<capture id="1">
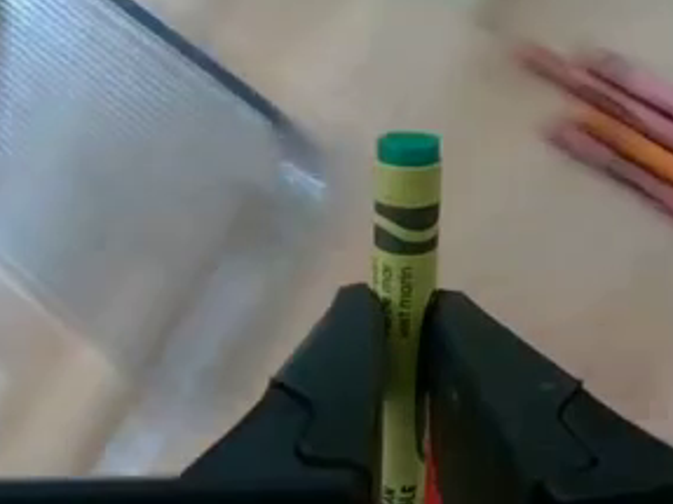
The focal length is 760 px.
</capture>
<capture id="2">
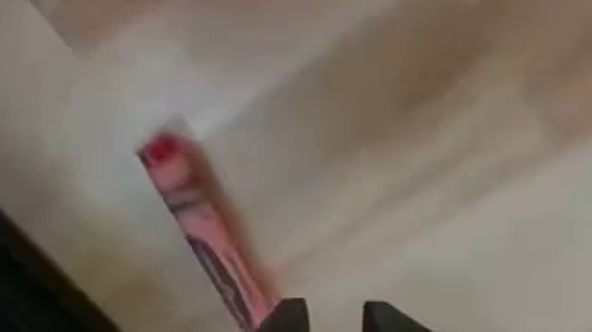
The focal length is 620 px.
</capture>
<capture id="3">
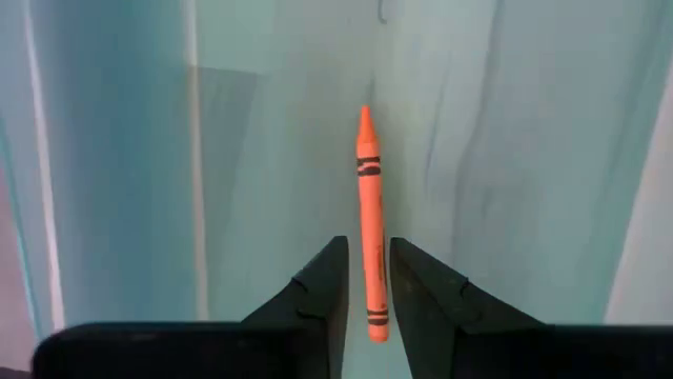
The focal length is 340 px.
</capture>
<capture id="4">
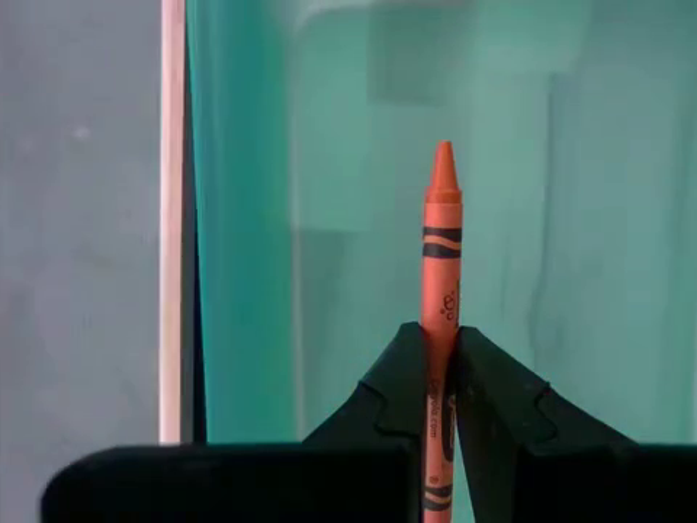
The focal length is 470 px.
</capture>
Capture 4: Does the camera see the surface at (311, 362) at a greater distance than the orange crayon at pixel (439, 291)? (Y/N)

Y

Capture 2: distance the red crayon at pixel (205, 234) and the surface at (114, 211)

Around 2 cm.

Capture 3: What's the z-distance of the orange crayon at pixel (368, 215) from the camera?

13 cm.

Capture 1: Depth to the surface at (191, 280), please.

31 cm.

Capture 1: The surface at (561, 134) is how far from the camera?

The surface at (561, 134) sits about 27 cm away.

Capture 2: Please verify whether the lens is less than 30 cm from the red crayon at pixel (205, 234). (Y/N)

Y

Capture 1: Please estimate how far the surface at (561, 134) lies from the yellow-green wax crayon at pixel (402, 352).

~19 cm

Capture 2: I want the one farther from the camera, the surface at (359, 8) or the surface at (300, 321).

The surface at (359, 8) is further.

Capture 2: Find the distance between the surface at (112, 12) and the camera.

I'd say 12 cm.

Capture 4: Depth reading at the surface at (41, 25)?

About 23 cm from the camera.

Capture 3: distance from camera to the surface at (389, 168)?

It's about 13 cm away.

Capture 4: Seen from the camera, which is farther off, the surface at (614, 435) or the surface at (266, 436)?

Looks like the surface at (266, 436).

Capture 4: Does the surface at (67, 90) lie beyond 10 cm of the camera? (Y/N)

Y

